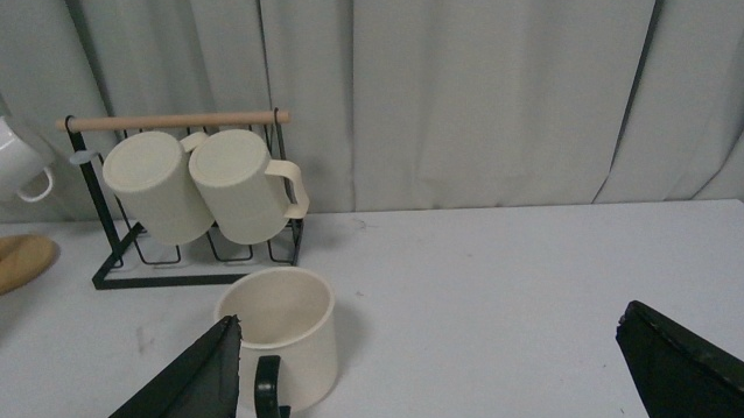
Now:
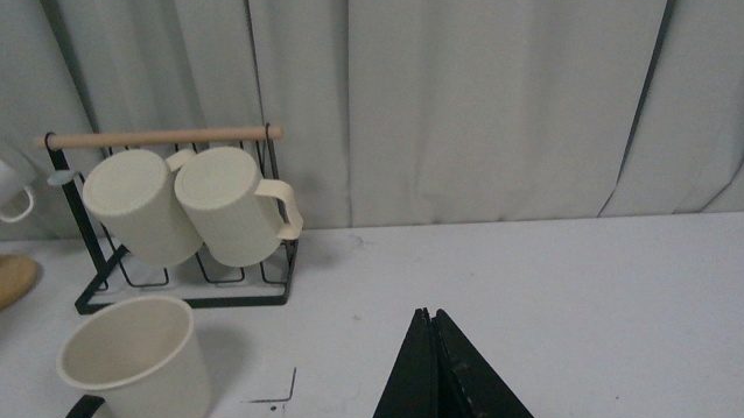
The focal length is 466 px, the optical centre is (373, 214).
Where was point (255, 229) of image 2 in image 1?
[264, 208]
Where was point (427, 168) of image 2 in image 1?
[427, 154]
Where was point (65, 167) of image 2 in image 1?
[84, 148]
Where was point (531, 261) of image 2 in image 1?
[526, 244]
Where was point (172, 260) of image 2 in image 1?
[184, 237]
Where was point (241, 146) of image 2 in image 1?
[251, 129]
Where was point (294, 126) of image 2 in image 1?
[301, 112]
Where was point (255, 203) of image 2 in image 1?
[265, 182]
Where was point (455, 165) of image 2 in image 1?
[454, 152]
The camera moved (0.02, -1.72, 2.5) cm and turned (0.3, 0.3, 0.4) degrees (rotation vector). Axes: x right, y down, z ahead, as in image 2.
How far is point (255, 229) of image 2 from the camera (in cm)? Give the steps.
In image 1: (264, 208)
Lens distortion: small
With the camera's turn undone = (264, 208) rotated by (-0.3, -0.3, -0.4) degrees = (261, 211)
Parallax in y = 211 - 229 = -18 px
Pixels from centre = 211 - 214 = -3 px
Depth = (focal length × move down - pixels from centre × move ahead) / parallax = (466 × (-1.72) - (-3) × 2.5) / (-18) = (-801.52 - (-7.5)) / (-18) = -794.02 / (-18) = 44.1 cm
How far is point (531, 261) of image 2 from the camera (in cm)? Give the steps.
In image 1: (526, 244)
Lens distortion: small
With the camera's turn undone = (526, 244) rotated by (-0.3, -0.3, -0.4) degrees = (524, 245)
Parallax in y = 245 - 261 = -16 px
Pixels from centre = 245 - 214 = 31 px
Depth = (focal length × move down - pixels from centre × move ahead) / parallax = (466 × (-1.72) - 31 × 2.5) / (-16) = (-801.52 - 77.5) / (-16) = -879.02 / (-16) = 54.9 cm
